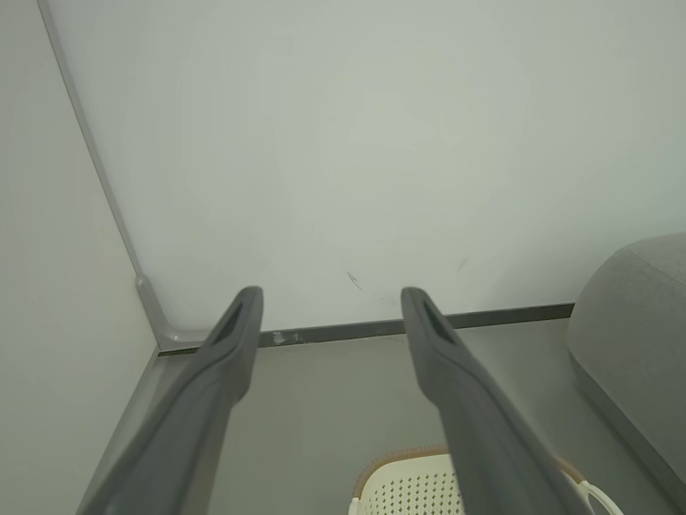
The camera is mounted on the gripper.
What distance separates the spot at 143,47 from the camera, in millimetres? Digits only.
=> 625
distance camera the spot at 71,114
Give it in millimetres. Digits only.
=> 635
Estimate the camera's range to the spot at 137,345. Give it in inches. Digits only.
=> 29.3
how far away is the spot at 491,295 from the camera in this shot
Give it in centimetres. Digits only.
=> 90.8
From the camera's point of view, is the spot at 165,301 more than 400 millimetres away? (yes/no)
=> yes
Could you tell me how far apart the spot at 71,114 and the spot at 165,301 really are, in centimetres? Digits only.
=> 43.8
